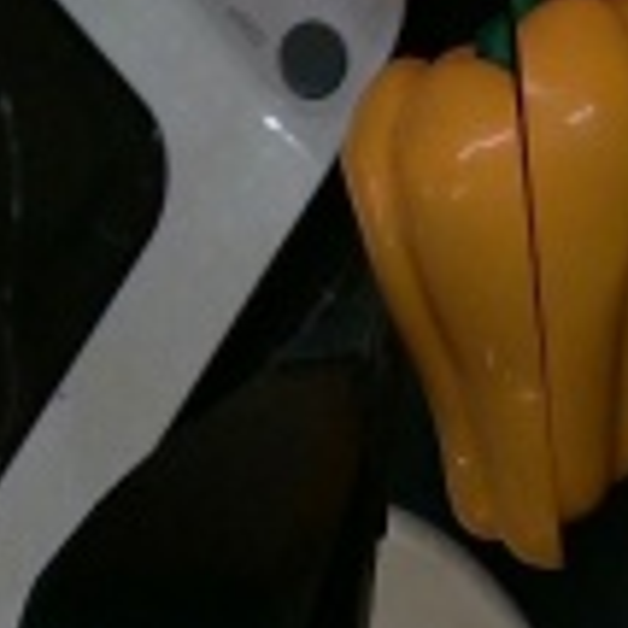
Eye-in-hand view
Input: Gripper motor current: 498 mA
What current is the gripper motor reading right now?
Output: The gripper motor current is 498 mA.
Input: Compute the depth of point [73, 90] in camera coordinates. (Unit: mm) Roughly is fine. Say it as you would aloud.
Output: One hundred sixty-four millimetres.
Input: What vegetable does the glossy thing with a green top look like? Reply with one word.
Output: Pepper
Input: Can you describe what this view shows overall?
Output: A shiny yellow-orange bell pepper, apparently a toy with a seam down it, is at the right against a dark background. A bent, pale grey piece with a dark round spot runs down the left side. Part of a pale, rounded object shows at the bottom edge.
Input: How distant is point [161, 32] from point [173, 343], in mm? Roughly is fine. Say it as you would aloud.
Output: Thirty-nine millimetres.
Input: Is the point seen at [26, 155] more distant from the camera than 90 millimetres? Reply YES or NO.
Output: YES.
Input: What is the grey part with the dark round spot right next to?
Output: It is next to the yellow-orange pepper.
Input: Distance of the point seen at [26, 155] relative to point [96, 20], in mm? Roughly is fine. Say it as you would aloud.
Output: Twenty-one millimetres.
